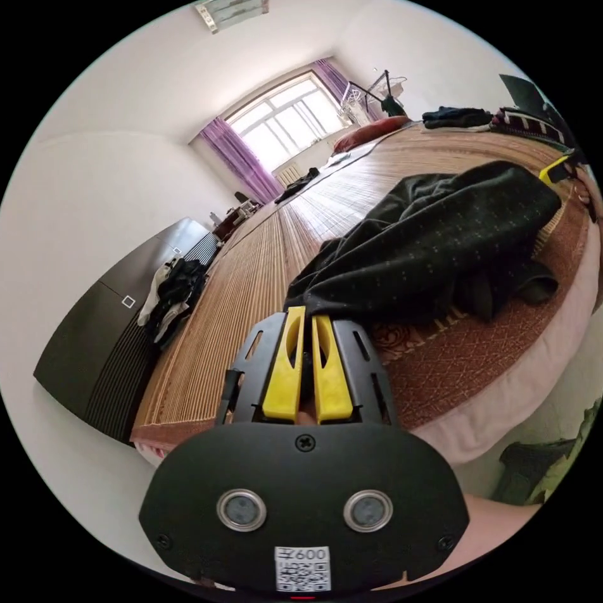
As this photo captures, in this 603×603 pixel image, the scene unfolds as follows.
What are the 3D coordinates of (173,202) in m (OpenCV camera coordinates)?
(-1.948, -1.529, 2.080)

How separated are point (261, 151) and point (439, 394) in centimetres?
584.3

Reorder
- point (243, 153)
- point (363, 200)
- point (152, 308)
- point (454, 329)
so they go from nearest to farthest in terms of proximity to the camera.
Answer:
point (454, 329), point (363, 200), point (152, 308), point (243, 153)

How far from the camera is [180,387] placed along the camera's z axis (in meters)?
0.429

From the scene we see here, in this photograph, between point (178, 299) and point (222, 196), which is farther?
point (222, 196)

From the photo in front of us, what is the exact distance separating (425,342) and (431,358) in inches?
0.76

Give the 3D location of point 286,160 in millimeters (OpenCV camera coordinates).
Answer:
(-421, -3961, 4131)

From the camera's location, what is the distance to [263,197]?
14.792 feet

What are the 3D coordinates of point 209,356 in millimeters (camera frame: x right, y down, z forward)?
(-249, 147, 435)

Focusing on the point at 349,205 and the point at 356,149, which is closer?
the point at 349,205

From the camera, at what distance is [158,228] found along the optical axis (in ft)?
5.399

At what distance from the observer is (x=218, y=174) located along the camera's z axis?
13.114ft

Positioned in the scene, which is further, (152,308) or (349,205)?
(152,308)

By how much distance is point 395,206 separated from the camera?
11.72 inches

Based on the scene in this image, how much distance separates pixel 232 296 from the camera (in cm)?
60.7

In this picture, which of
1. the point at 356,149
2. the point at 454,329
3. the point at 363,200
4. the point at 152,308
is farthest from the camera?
the point at 356,149

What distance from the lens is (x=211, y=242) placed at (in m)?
2.352

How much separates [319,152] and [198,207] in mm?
3672

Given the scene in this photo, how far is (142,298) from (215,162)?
481.6cm

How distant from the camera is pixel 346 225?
0.441 metres

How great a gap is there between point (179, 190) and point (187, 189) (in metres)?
0.275

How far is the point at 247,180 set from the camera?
13.729 ft

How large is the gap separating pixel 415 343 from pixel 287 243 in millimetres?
531
